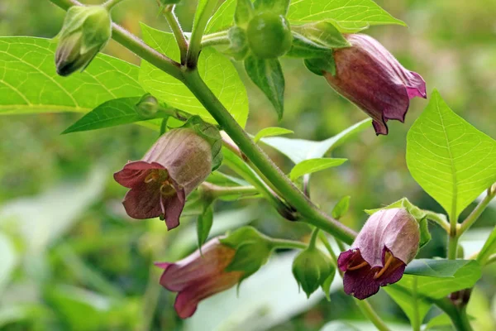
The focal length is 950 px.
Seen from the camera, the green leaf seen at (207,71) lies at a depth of 21.9 cm.
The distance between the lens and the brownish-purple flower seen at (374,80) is 22.1 cm.
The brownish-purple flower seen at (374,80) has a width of 1.4 cm.
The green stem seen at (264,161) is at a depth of 21.3 cm.
